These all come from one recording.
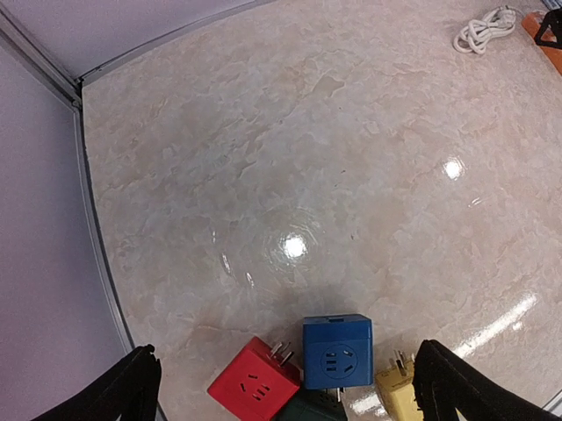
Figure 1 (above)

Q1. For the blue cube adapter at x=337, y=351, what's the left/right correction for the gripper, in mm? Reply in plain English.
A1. Laterally, the blue cube adapter at x=337, y=351 lies away from the gripper tips by 45 millimeters to the right.

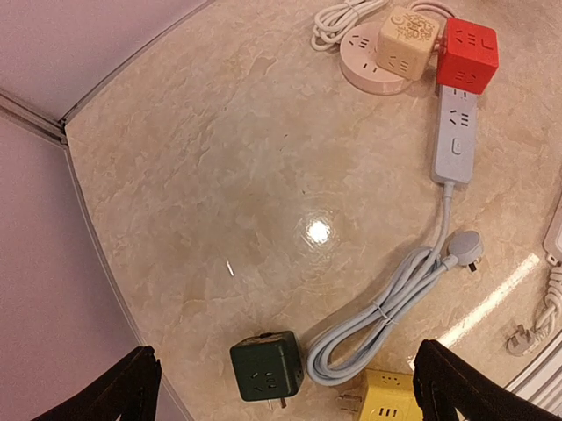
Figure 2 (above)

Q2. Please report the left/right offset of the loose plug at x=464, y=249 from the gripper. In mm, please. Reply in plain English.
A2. Seen from the wrist camera, the loose plug at x=464, y=249 is offset from the fingertips by 179 millimeters to the right.

